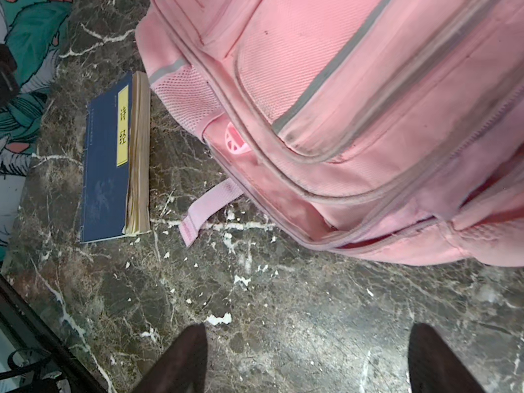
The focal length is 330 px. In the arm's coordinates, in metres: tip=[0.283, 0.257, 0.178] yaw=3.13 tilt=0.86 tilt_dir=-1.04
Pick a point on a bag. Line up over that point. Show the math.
Bag: pixel (418, 30)
Spot straight below the gripper: (420, 281)
Gap right in the image ≈ 0.025 m
Gap up in the image ≈ 0.136 m
Image right, in the arm's axes = (cos(yaw), sin(yaw)) = (cos(3.13), sin(3.13)) = (-1.000, 0.012)
Image up, in the arm's axes = (-sin(yaw), cos(yaw)) = (-0.012, -1.000)
Move = gap right × image right + gap up × image up = 0.025 × (-1.000, 0.012) + 0.136 × (-0.012, -1.000) = (-0.027, -0.136) m
Target = tip + move = (0.283, 0.257) + (-0.027, -0.136) = (0.256, 0.121) m
Distance to move = √((-0.027)² + (-0.136)²) = 0.139 m
Lined up already (within 0.02 m)? 0.139 ≥ 0.02, so no
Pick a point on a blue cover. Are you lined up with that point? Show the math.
Blue cover: pixel (106, 177)
Spot straight below the gripper: (420, 281)
Gap right in the image ≈ -0.371 m
Gap up in the image ≈ 0.099 m
Image right, in the arm's axes = (cos(yaw), sin(yaw)) = (cos(3.13), sin(3.13)) = (-1.000, 0.012)
Image up, in the arm's axes = (-sin(yaw), cos(yaw)) = (-0.012, -1.000)
Move = gap right × image right + gap up × image up = -0.371 × (-1.000, 0.012) + 0.099 × (-0.012, -1.000) = (0.370, -0.103) m
Target = tip + move = (0.283, 0.257) + (0.370, -0.103) = (0.653, 0.154) m
Distance to move = √(0.370² + (-0.103)²) = 0.384 m
Lined up (within 0.02 m)? 0.384 ≥ 0.02, so no
